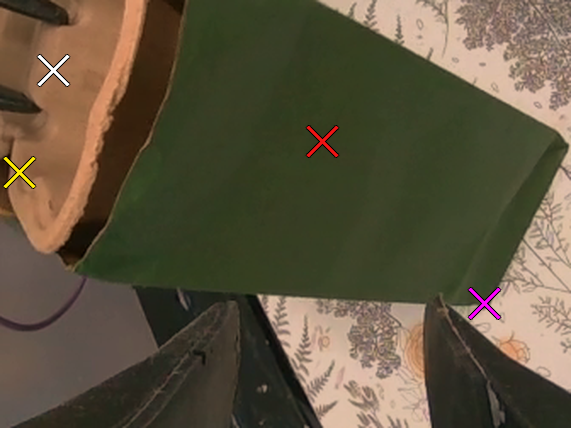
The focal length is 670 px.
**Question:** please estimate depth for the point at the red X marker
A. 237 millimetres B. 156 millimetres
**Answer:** A.

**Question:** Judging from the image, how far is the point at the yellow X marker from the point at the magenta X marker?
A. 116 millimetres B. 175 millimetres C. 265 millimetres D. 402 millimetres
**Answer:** C.

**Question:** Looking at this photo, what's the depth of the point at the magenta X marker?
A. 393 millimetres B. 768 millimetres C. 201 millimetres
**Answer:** A.

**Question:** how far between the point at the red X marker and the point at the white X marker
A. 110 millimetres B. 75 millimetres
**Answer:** A.

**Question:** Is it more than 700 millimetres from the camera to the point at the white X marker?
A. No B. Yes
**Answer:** A.

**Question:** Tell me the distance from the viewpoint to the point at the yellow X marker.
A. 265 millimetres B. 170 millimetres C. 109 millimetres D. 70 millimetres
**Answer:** A.

